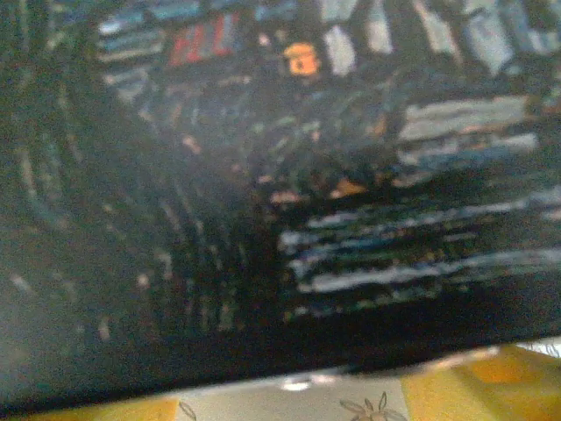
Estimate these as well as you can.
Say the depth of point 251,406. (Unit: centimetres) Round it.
11 centimetres
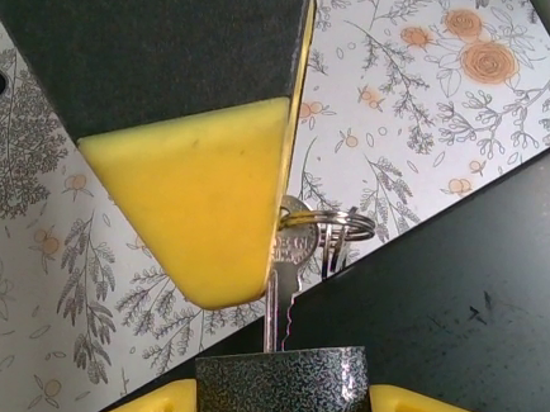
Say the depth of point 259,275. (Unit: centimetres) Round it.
9 centimetres
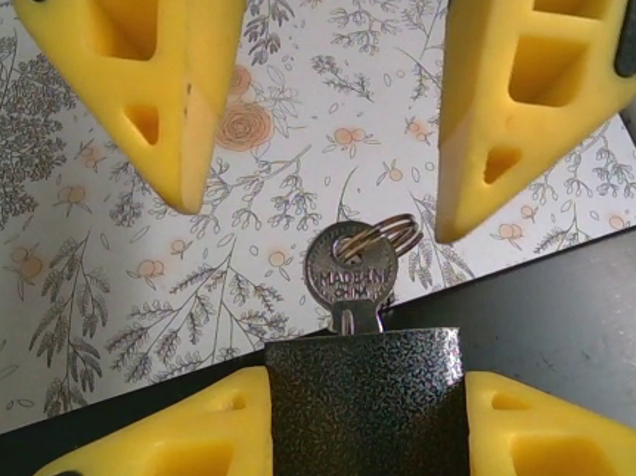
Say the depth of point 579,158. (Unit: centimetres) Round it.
35 centimetres
